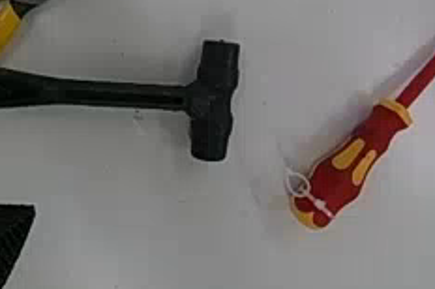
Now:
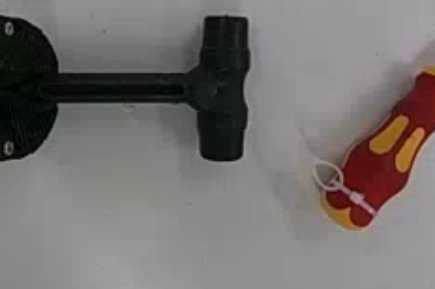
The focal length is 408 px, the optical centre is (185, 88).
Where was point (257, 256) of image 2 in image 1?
[234, 247]
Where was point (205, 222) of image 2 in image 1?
[193, 217]
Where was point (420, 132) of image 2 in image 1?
[373, 153]
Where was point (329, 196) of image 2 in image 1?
[297, 201]
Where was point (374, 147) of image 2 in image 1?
[336, 163]
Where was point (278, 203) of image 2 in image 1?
[254, 204]
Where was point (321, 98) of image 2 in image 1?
[296, 119]
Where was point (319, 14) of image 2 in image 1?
[300, 50]
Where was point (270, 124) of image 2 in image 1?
[253, 139]
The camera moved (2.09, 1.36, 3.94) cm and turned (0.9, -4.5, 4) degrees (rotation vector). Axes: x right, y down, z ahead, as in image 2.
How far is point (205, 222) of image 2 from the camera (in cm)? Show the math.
Match in image 1: (193, 217)
Lens distortion: small
With the camera's turn undone = (193, 217) rotated by (-0.9, 4.5, -4) degrees = (235, 223)
Parallax in x = 235 − 205 = 30 px
Pixels from centre = 235 − 185 = 50 px
Depth = (focal length × move right − pixels from centre × move ahead) ÷ parallax = (408 × 2.09 − 50 × 3.94) ÷ 30 = (852.72 − 197) ÷ 30 = 655.72 ÷ 30 = 21.9 cm
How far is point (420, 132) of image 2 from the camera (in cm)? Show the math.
Match in image 1: (373, 153)
Lens distortion: small
With the camera's turn undone = (373, 153) rotated by (-0.9, 4.5, -4) degrees = (418, 147)
Parallax in y = 147 − 132 = 15 px
Pixels from centre = 147 − 88 = 59 px
Depth = (focal length × move down − pixels from centre × move ahead) ÷ parallax = (408 × 1.36 − 59 × 3.94) ÷ 15 = (554.88 − 232.46) ÷ 15 = 322.42 ÷ 15 = 21.5 cm
